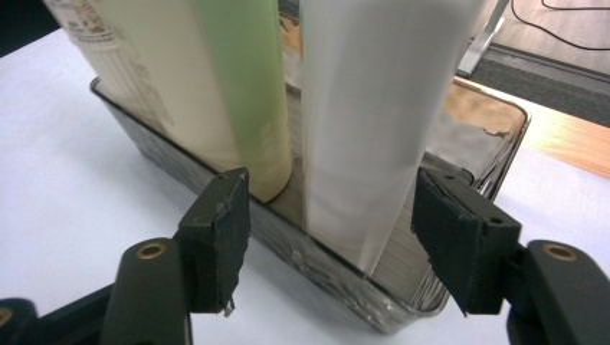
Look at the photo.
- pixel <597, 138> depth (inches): 11.6
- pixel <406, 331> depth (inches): 7.7
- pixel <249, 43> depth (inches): 5.4
